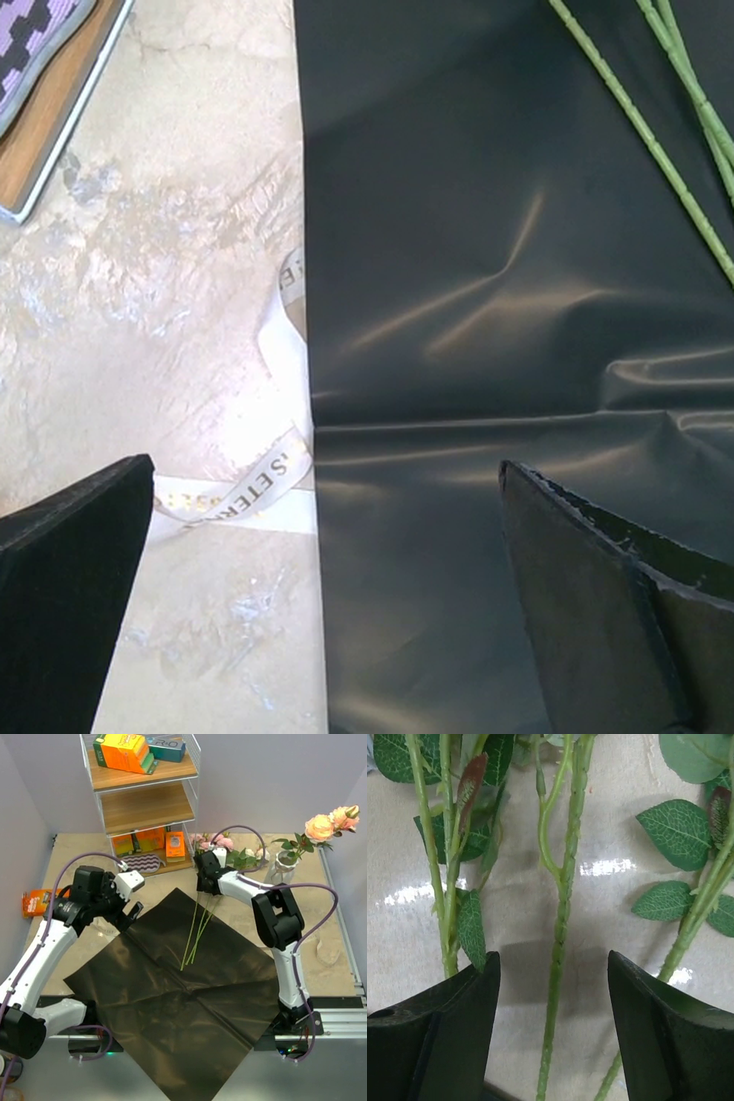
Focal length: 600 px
### Looking at this photo, is the point at 104,603 farther from the camera than the pale ribbon at 271,458? Write 1 for yes and 0 for no.
0

### How far back from the lens is the point at 147,615? In mm, please. Reply in plain English.
Maybe 353mm.

### How far is the point at 88,381 from where the picture was taken? In mm, please. Reply in plain English.
352mm from the camera.

### Depth reading at the point at 284,539? In mm, please. Reply in plain English.
It's about 341mm away.

### Say the depth of the point at 392,163. In mm, please. Reply in plain English.
The camera is 327mm from the point at 392,163.

### Tell me how far into the scene the point at 33,239 sits, measured from the camera. In mm, please. Reply in plain English.
Looks like 353mm.

### Distance, the pale ribbon at 271,458 to the point at 147,615? In mm, please. Reply in plain English.
Somewhere around 125mm.

